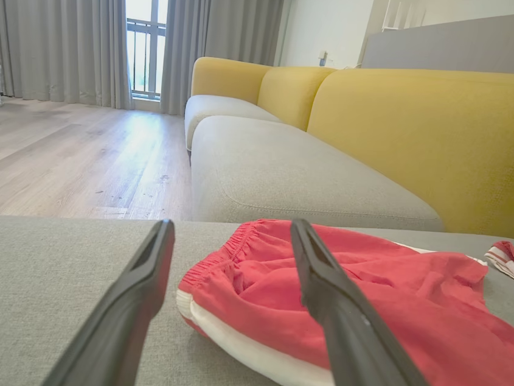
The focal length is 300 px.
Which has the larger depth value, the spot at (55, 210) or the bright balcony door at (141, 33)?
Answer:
The bright balcony door at (141, 33).
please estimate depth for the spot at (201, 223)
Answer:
42 cm.
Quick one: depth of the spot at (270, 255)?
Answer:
30 cm.
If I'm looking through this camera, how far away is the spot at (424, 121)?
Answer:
90 cm.
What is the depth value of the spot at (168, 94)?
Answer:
340 cm.
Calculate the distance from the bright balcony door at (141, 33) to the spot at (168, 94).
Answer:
71 cm.
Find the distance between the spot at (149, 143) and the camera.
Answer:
214 cm.
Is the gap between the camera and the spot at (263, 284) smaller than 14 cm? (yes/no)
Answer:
No.
